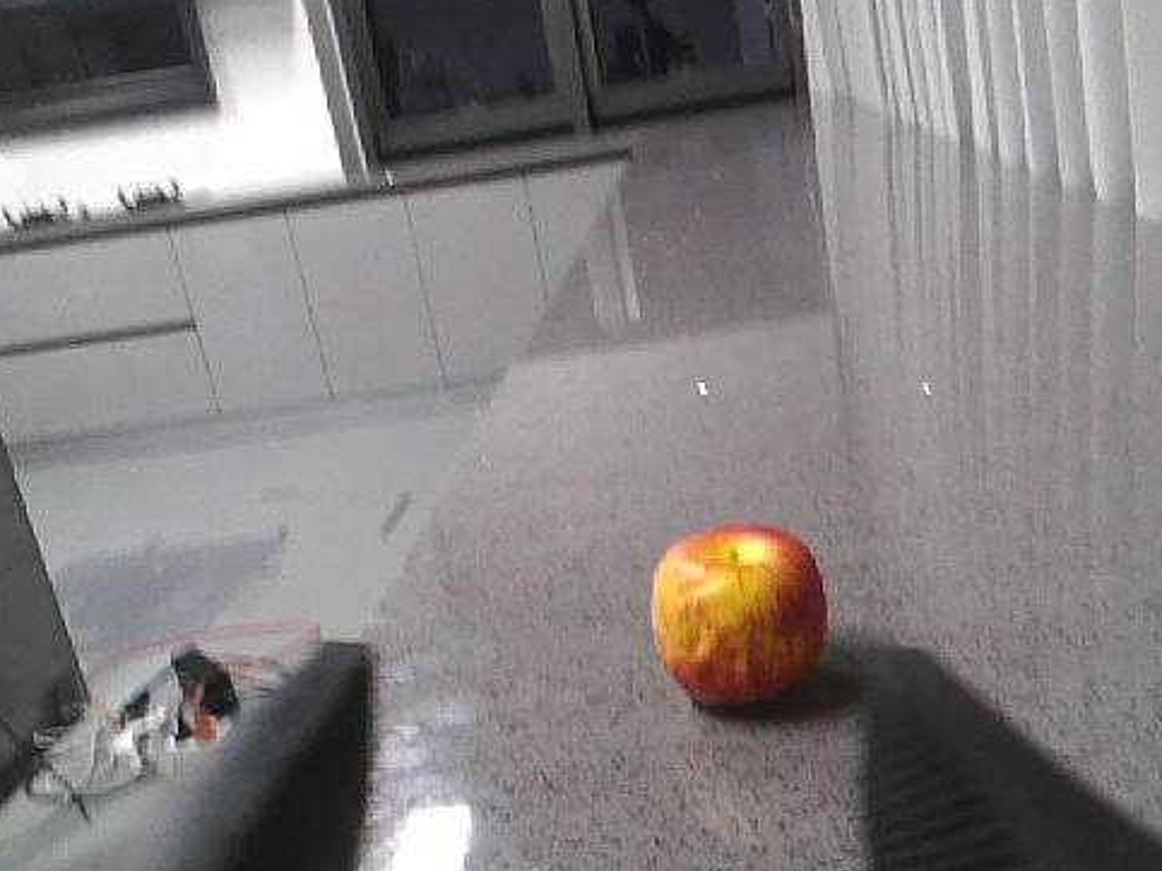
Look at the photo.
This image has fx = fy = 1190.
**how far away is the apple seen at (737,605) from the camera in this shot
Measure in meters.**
About 0.454m.

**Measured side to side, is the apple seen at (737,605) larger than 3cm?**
Yes

